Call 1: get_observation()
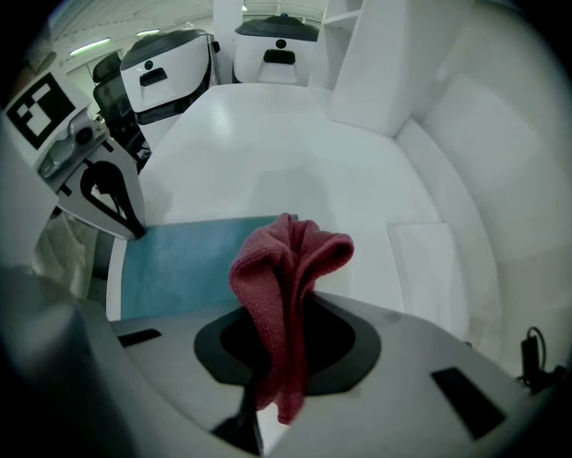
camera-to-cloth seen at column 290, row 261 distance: 9.5 centimetres.
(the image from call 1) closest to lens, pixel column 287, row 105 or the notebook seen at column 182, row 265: The notebook seen at column 182, row 265.
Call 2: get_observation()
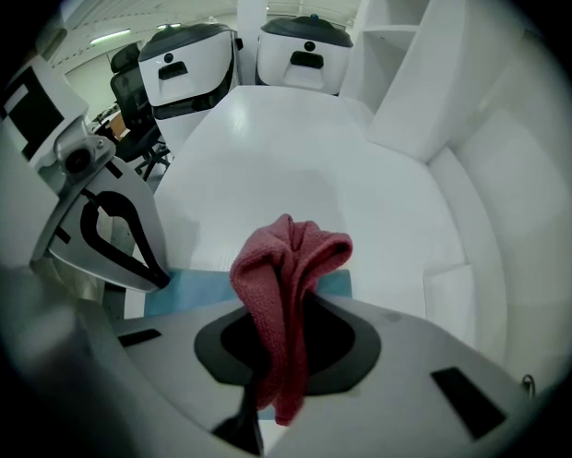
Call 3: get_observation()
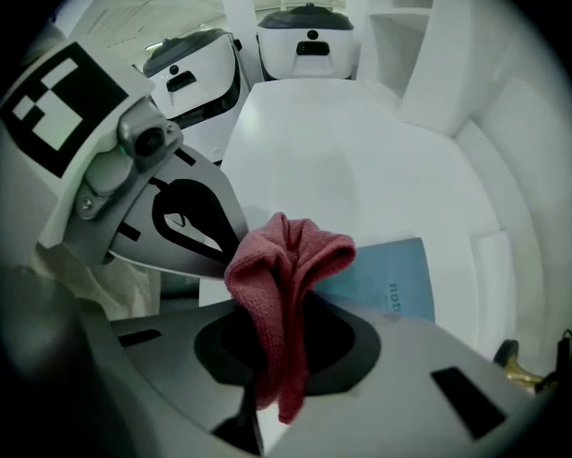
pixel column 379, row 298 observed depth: 11.5 centimetres.
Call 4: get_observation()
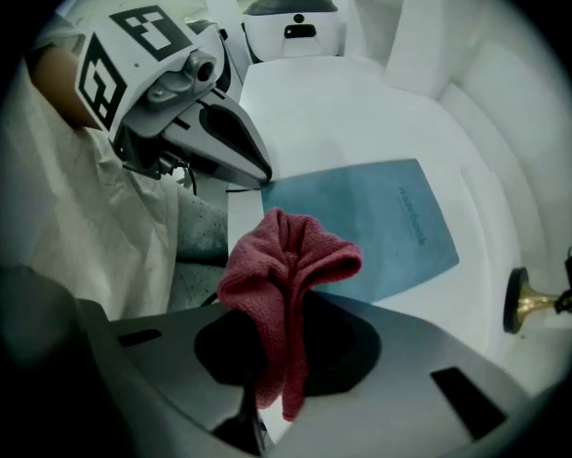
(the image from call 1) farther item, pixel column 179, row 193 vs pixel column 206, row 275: Pixel column 179, row 193.
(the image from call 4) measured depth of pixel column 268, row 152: 17.7 centimetres.
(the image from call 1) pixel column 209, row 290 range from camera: 12.1 centimetres.
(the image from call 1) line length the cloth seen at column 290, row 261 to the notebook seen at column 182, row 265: 11.8 centimetres.
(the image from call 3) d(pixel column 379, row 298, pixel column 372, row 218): 9.0 centimetres.
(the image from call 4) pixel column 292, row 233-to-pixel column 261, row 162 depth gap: 2.1 centimetres.
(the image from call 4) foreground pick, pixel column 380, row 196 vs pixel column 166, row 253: Pixel column 380, row 196.
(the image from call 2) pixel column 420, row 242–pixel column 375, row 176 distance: 13.4 centimetres.
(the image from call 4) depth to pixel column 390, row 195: 13.5 centimetres.
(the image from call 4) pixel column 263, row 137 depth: 18.7 centimetres.
